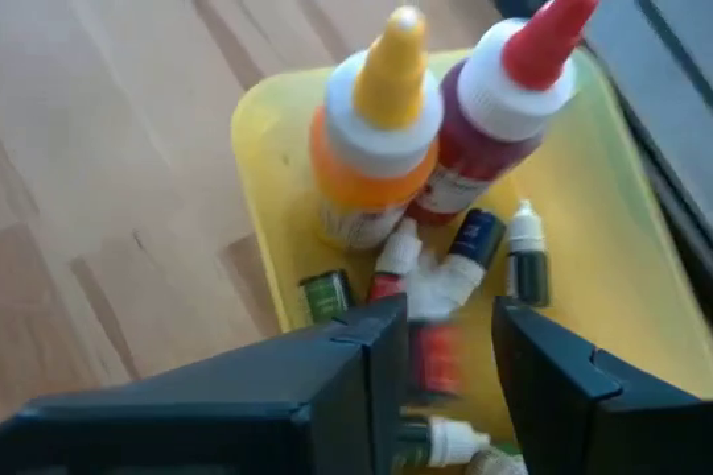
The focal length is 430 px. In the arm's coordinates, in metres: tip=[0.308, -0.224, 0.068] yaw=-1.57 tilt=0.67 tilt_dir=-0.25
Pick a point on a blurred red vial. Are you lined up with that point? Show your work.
Blurred red vial: at (436, 359)
Spot straight below the gripper: (414, 327)
Offset right in the picture ≈ 0.008 m
Offset up in the picture ≈ -0.011 m
Picture right, in the arm's axes = (cos(yaw), sin(yaw)) = (cos(-1.57), sin(-1.57)) = (0.001, -1.000)
Picture up, in the arm's axes = (-sin(yaw), cos(yaw)) = (1.000, 0.001)
Move = offset right * picture right + offset up * picture up = 0.008 * (0.001, -1.000) + (-0.011) * (1.000, 0.001) = (-0.011, -0.008) m
Target = tip + move = (0.308, -0.224) + (-0.011, -0.008) = (0.297, -0.232) m
Distance to move = sqrt((-0.011)^2 + (-0.008)^2) = 0.014 m
Lined up (within 0.02 m)? 0.014 < 0.02, so yes
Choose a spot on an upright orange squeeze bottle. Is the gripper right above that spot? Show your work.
Upright orange squeeze bottle: at (374, 132)
Spot straight below the gripper: (414, 327)
Offset right in the picture ≈ -0.024 m
Offset up in the picture ≈ 0.036 m
Picture right, in the arm's axes = (cos(yaw), sin(yaw)) = (cos(-1.57), sin(-1.57)) = (0.001, -1.000)
Picture up, in the arm's axes = (-sin(yaw), cos(yaw)) = (1.000, 0.001)
Move = offset right * picture right + offset up * picture up = -0.024 * (0.001, -1.000) + 0.036 * (1.000, 0.001) = (0.036, 0.024) m
Target = tip + move = (0.308, -0.224) + (0.036, 0.024) = (0.344, -0.200) m
Distance to move = sqrt(0.036^2 + 0.024^2) = 0.043 m
Lined up (within 0.02 m)? 0.043 >= 0.02, so no
